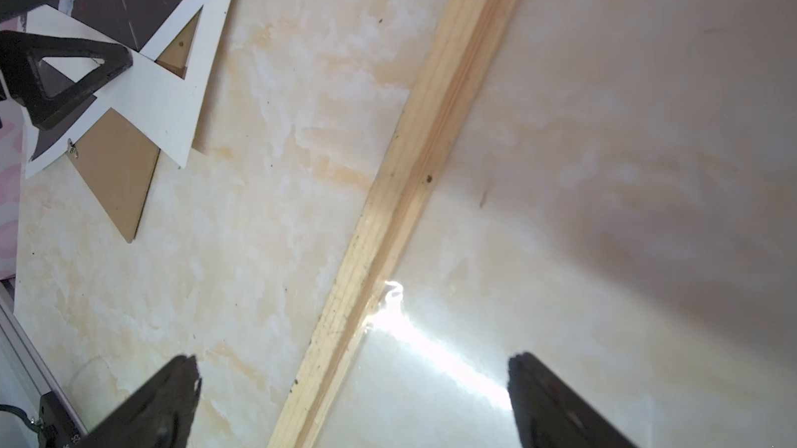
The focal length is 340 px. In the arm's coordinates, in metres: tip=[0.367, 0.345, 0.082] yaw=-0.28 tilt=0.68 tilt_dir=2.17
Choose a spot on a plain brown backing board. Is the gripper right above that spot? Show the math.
Plain brown backing board: at (115, 155)
Going straight down, the gripper lands at: (426, 292)
Gap right in the picture: about -0.273 m
Gap up in the picture: about 0.062 m
Picture right, in the arm's axes = (cos(yaw), sin(yaw)) = (cos(-0.28), sin(-0.28)) = (0.961, -0.276)
Picture up, in the arm's axes = (-sin(yaw), cos(yaw)) = (0.276, 0.961)
Move = gap right * picture right + gap up * picture up = -0.273 * (0.961, -0.276) + 0.062 * (0.276, 0.961) = (-0.245, 0.135) m
Target = tip + move = (0.367, 0.345) + (-0.245, 0.135) = (0.122, 0.480) m
Distance to move = sqrt((-0.245)^2 + 0.135^2) = 0.280 m
Lined up (within 0.02 m)? 0.280 >= 0.02, so no
